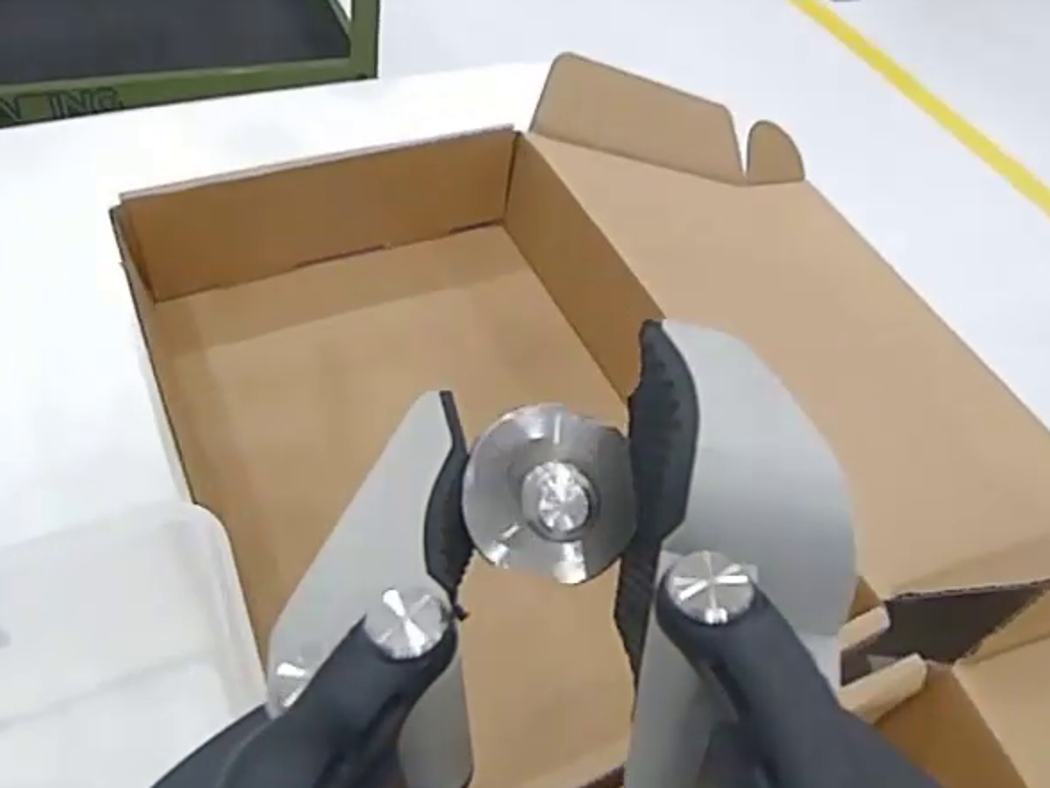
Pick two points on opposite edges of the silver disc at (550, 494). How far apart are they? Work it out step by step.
Physical size ≈ 2.2 cm
Endpoints: (532, 571), (572, 410)
Size in the image = √((572 − 532)² + (571 − 410)²) = 166 px
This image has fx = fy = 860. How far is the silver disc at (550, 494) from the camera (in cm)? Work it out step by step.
Depth = focal length × physical size / size in the image = 860 × 2.2 / 166 = 11.4 cm
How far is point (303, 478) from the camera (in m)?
0.390
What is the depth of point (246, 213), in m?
0.428
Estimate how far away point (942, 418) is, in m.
0.474
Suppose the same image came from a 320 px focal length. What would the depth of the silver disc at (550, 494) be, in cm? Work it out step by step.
Depth = focal length × physical size / size in the image = 320 × 2.2 / 166 = 4.2 cm
